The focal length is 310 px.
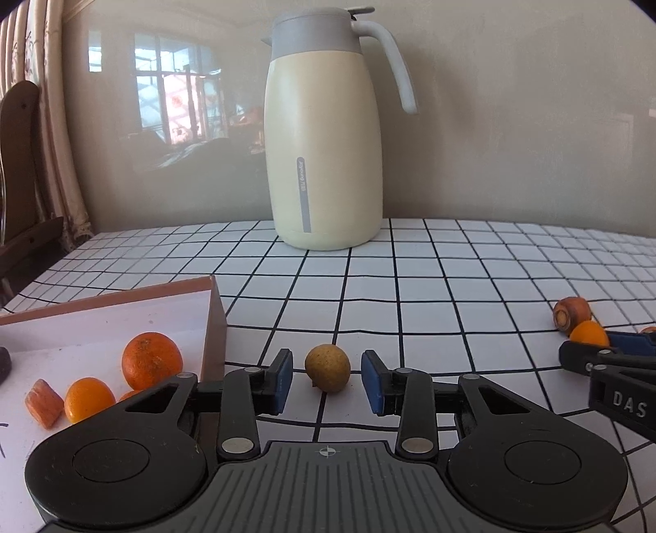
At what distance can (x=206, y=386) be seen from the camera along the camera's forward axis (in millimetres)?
91

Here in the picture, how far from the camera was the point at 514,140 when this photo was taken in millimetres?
358

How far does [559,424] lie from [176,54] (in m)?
0.603

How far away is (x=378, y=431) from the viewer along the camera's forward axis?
0.151 metres

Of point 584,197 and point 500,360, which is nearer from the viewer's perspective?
point 500,360

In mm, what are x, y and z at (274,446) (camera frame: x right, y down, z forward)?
(-12, 36, 60)

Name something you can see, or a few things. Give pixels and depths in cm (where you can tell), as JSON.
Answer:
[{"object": "thermos jug", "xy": [323, 135], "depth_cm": 27.8}, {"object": "box", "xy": [213, 323]}, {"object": "longan", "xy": [328, 367], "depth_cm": 16.7}]

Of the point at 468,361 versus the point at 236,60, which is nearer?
the point at 468,361

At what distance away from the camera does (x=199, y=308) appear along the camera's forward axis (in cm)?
21.7

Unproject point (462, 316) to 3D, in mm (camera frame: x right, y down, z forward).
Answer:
(107, 26, 227)

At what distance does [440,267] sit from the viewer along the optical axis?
294 millimetres

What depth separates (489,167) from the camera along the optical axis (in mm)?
387

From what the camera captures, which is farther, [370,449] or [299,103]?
[299,103]

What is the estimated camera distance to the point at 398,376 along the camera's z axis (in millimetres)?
100

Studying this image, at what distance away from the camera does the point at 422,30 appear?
0.992 feet

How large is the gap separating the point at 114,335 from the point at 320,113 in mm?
278

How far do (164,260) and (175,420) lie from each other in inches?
13.60

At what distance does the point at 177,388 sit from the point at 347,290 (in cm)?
20.3
